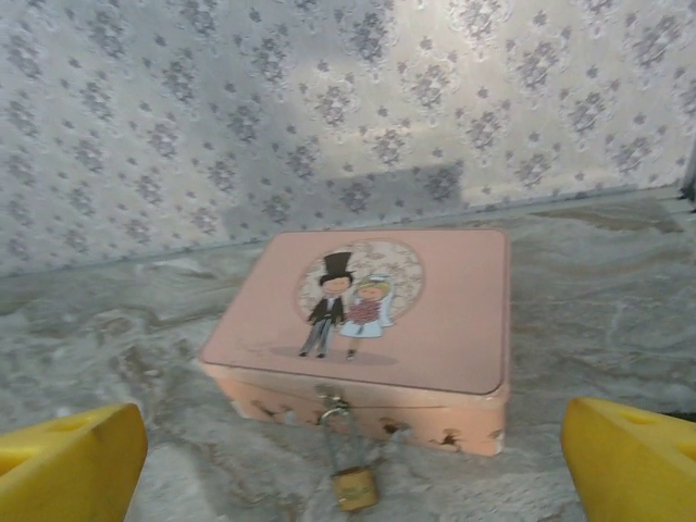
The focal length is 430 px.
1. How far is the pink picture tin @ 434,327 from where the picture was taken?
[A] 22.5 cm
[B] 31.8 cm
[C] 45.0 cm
[B] 31.8 cm
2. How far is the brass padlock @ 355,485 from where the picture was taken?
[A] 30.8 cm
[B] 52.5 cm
[A] 30.8 cm
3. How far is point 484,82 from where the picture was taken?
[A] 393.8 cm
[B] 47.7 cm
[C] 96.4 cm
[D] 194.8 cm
[B] 47.7 cm
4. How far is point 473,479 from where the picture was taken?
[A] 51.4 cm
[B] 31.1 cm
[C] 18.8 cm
[B] 31.1 cm
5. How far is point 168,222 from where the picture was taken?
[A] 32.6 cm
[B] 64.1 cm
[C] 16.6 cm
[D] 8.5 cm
[B] 64.1 cm
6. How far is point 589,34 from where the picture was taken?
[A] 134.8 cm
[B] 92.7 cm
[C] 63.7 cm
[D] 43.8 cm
[D] 43.8 cm
